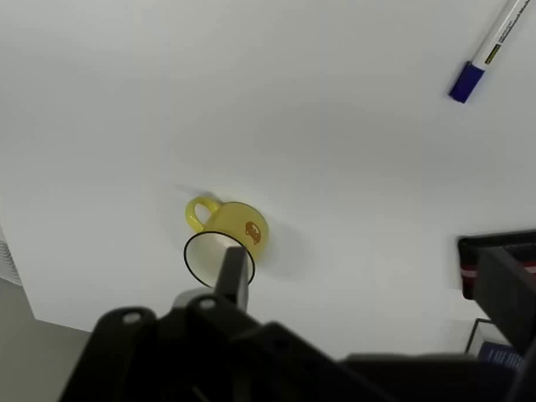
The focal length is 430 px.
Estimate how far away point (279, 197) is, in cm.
57.6
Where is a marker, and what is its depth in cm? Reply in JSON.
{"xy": [477, 66], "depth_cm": 42.5}
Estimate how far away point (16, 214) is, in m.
0.718
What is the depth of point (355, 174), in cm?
53.3
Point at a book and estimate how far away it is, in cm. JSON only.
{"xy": [490, 347], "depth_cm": 60.1}
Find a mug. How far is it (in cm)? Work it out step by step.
Location: (236, 228)
Endpoints: (188, 241), (266, 243)
Size in the image = sqrt((266 - 188)^2 + (243 - 241)^2) = 78 px
Actual size: about 10.6 cm
Distance from the camera = focal length * actual size / size in the image = 430 * 10.6 / 78 = 58.4 cm
